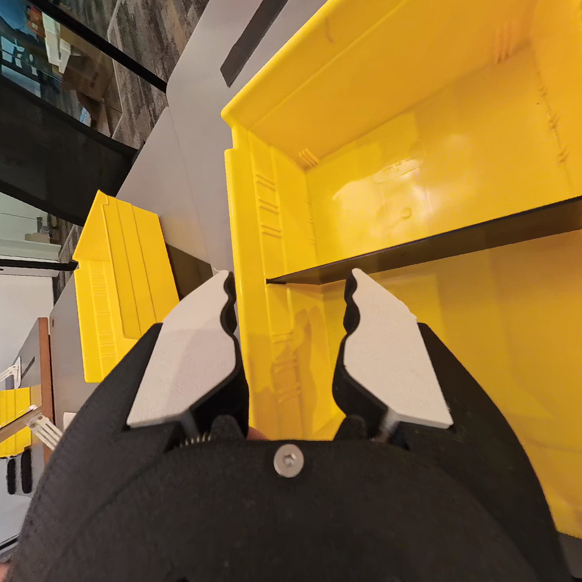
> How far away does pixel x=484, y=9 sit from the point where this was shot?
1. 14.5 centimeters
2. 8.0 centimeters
1
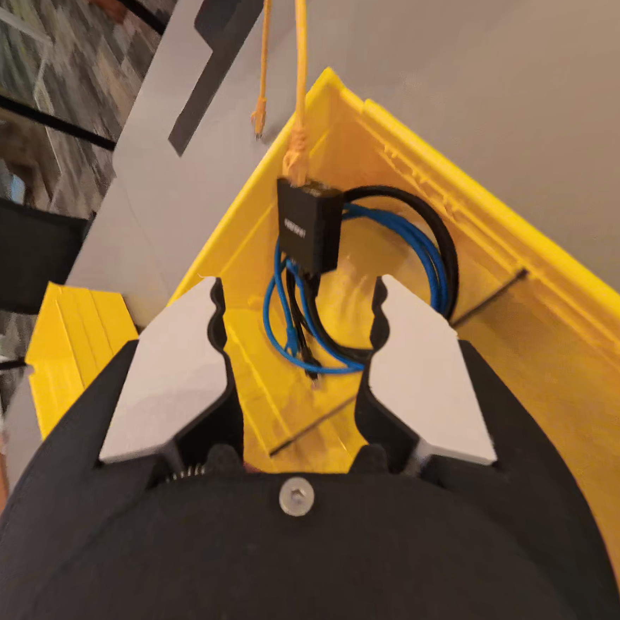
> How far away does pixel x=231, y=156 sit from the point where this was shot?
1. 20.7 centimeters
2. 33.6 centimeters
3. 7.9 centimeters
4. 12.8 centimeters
2
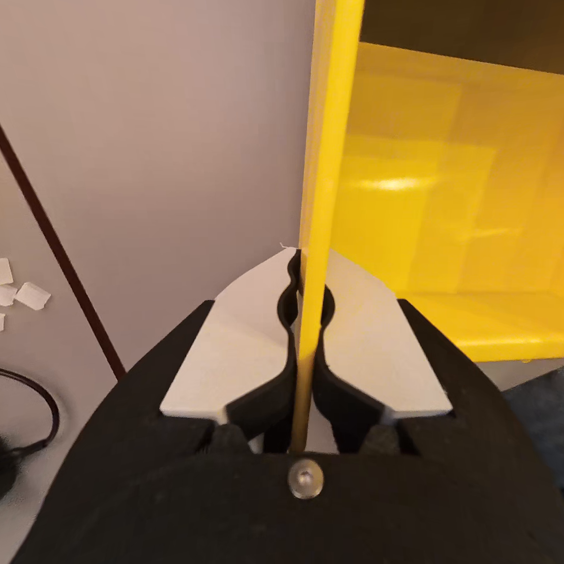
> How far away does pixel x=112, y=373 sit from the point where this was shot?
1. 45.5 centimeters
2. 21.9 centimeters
2
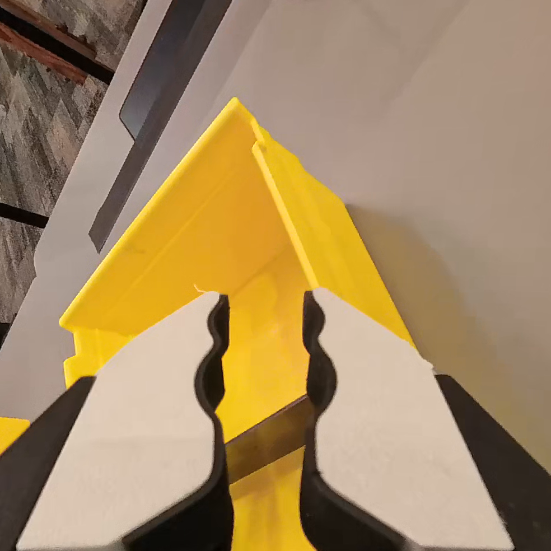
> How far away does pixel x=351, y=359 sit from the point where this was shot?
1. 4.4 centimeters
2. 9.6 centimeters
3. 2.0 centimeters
2
